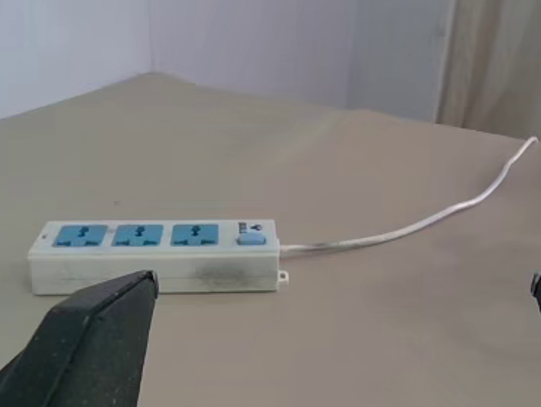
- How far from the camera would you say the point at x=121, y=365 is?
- Maybe 3.3 inches.
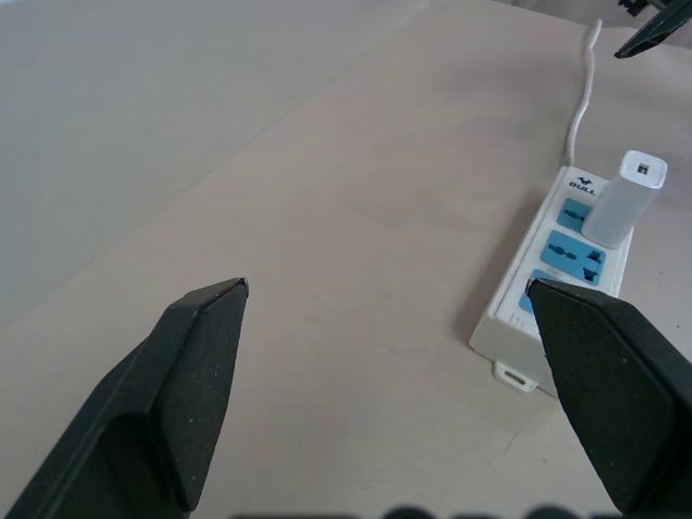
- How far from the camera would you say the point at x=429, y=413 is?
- Maybe 8.2 inches.
